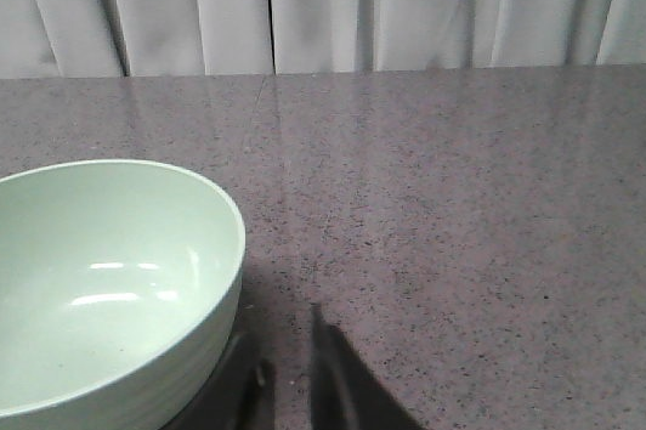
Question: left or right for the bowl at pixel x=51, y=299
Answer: Going by the photo, left.

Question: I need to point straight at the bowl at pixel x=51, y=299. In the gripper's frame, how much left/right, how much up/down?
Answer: It's 0.152 metres to the left and 0.119 metres down in the gripper's frame.

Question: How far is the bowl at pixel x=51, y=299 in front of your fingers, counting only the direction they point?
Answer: About 0.246 metres.

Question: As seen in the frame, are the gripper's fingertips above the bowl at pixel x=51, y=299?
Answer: No.

